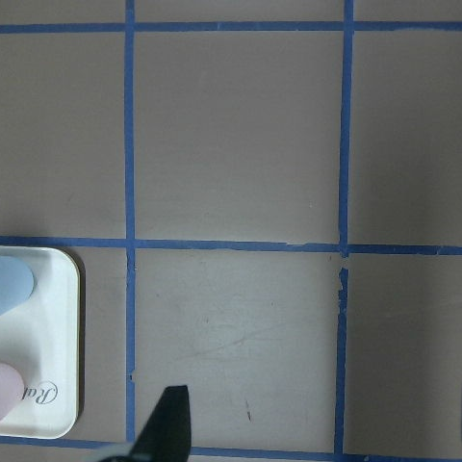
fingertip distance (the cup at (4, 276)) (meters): 0.428
